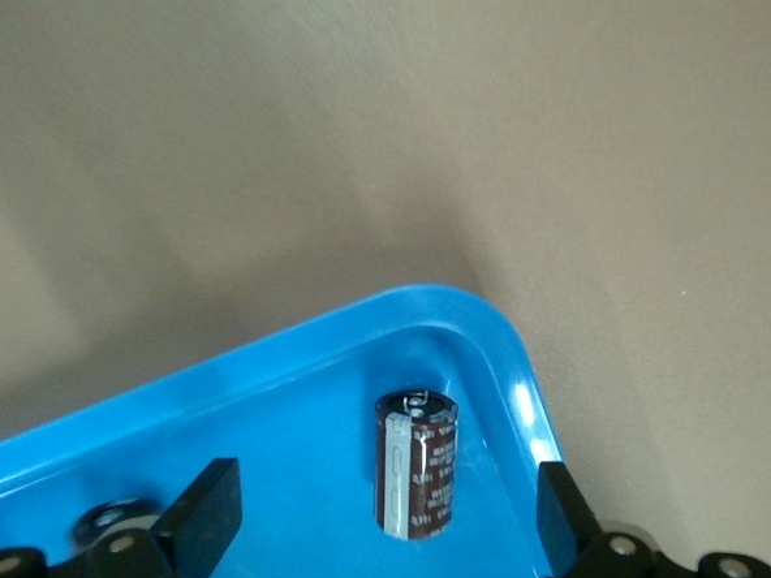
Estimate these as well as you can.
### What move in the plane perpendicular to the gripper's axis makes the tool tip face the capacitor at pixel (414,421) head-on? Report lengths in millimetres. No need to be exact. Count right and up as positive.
+8, +18

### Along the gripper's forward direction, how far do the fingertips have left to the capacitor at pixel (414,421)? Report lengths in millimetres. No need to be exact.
13

